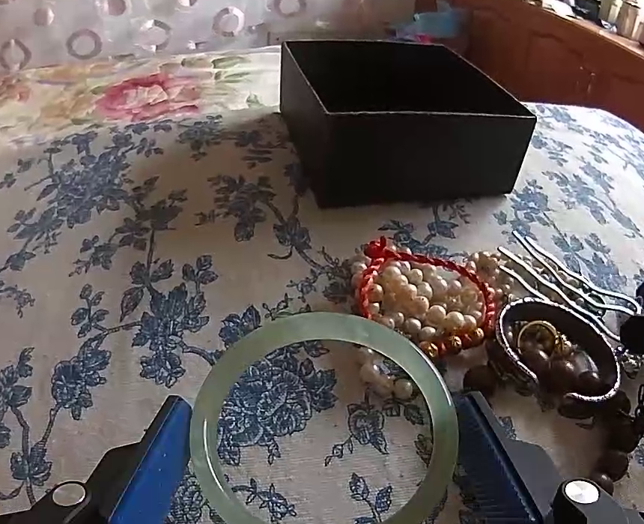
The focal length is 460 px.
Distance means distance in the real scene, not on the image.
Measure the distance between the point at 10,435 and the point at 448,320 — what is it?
17.9 cm

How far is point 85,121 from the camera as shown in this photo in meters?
0.943

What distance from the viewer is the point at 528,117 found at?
0.772 feet

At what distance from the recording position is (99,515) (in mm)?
67

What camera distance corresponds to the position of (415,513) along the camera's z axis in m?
0.102

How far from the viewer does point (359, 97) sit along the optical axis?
329 mm

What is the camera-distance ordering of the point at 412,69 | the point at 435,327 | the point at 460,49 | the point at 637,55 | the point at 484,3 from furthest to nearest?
the point at 460,49, the point at 484,3, the point at 637,55, the point at 412,69, the point at 435,327

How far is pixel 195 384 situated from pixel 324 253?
9.2 centimetres

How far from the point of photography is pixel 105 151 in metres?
0.287

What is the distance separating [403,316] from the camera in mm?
177

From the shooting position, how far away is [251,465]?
144mm

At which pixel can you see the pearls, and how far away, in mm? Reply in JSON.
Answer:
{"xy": [421, 294], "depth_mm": 185}

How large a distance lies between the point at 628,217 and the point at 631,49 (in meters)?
1.264

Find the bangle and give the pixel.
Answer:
(323, 437)

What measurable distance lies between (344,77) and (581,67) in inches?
55.53

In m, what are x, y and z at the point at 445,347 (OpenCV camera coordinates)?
(0.047, 0.032, 0.168)

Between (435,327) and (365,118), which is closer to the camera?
(435,327)

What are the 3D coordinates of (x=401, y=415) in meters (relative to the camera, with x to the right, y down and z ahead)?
(0.029, 0.057, 0.163)

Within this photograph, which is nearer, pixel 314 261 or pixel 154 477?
pixel 154 477
